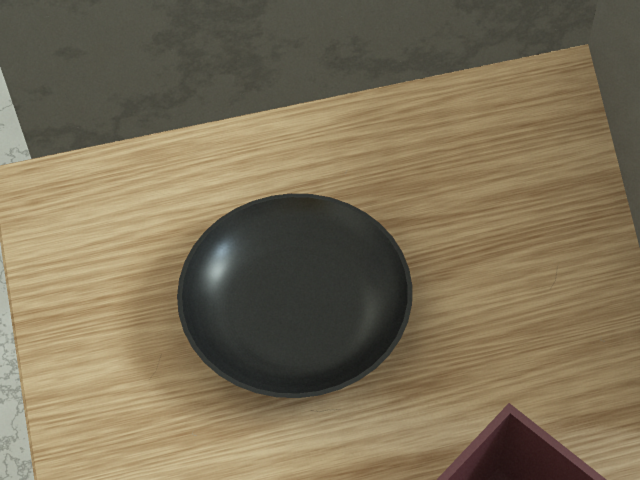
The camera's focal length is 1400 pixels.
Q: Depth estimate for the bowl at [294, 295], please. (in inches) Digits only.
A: 34.3
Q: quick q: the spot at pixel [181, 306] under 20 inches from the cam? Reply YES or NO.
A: NO
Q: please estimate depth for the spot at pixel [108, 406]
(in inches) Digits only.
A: 33.0
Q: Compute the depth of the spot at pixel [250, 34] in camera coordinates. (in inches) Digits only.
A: 52.6
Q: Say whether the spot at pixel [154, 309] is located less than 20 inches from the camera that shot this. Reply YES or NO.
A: NO
